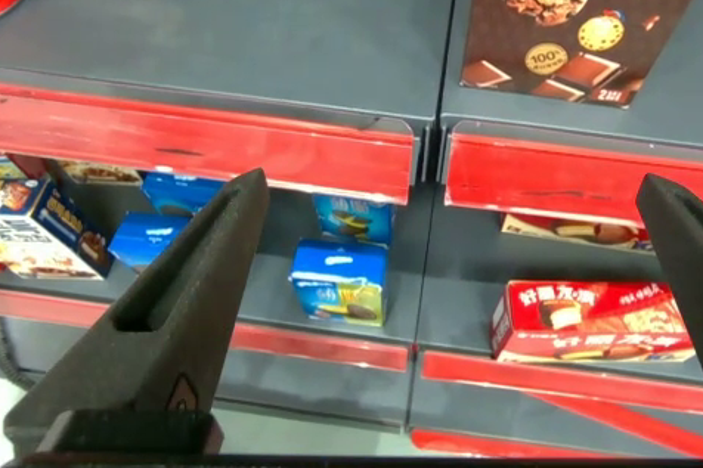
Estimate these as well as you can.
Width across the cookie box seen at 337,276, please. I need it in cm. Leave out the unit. 9.7
